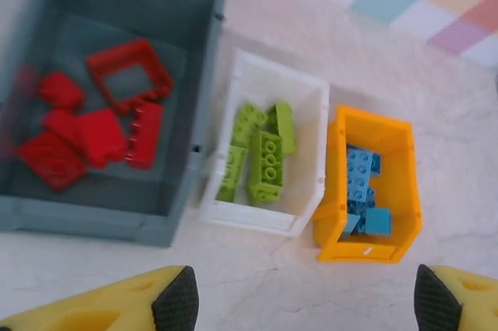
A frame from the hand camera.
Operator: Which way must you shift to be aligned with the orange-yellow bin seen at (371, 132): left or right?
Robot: right
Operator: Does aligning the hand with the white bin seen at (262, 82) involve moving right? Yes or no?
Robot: No
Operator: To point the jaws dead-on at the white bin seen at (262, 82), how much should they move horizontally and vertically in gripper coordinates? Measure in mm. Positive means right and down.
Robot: (-48, 66)
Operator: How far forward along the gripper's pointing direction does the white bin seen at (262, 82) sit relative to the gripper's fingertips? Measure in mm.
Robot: 371
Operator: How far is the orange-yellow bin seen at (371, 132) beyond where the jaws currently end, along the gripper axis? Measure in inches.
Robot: 15.6
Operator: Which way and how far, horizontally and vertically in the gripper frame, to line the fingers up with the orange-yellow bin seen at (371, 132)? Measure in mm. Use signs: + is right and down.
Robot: (90, 142)
